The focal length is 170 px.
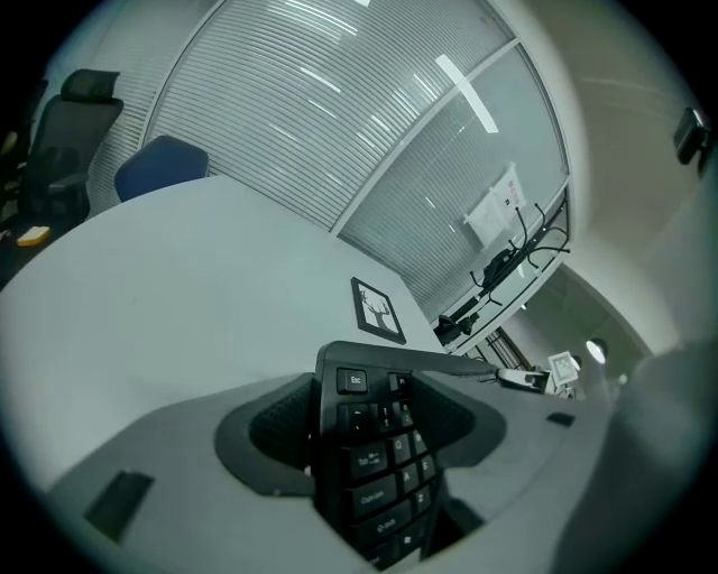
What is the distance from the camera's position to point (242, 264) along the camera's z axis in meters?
0.279

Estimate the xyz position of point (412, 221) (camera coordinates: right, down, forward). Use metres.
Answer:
(0.258, -0.335, 0.816)

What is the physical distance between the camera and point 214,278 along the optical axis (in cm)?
21.8

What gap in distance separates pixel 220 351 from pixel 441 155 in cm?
99.3

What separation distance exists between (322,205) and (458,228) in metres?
0.753

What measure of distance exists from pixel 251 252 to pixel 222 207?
19.8cm

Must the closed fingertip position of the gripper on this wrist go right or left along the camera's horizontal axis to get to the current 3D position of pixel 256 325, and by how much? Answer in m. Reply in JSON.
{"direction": "left", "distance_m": 0.161}

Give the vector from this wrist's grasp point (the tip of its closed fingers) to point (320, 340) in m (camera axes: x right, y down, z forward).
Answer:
(-0.080, 0.040, 0.169)

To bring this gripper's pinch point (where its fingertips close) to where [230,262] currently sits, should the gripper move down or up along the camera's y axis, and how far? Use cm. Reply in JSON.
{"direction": "up", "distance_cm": 9.6}

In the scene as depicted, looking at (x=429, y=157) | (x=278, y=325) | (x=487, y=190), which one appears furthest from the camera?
(x=487, y=190)

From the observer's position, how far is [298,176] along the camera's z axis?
1.962 feet

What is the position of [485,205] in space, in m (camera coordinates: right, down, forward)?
(0.709, -0.466, 0.790)

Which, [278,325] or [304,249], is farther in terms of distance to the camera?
[304,249]

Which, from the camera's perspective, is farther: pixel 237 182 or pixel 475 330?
pixel 475 330

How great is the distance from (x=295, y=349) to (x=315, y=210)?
643mm

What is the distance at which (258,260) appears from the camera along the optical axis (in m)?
0.316

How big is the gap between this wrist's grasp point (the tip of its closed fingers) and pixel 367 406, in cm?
2.8

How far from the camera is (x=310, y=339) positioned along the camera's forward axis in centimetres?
26.7

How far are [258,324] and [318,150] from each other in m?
0.679

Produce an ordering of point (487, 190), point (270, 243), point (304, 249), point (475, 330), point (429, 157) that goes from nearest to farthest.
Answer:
point (270, 243), point (304, 249), point (429, 157), point (487, 190), point (475, 330)

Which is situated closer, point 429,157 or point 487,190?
point 429,157

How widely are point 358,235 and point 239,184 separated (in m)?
0.572

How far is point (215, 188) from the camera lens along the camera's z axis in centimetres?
38.6

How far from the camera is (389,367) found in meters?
0.111

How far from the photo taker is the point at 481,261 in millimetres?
1054

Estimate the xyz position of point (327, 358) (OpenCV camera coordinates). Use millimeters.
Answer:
(-22, 45, 99)

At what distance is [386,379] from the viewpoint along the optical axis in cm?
10.5
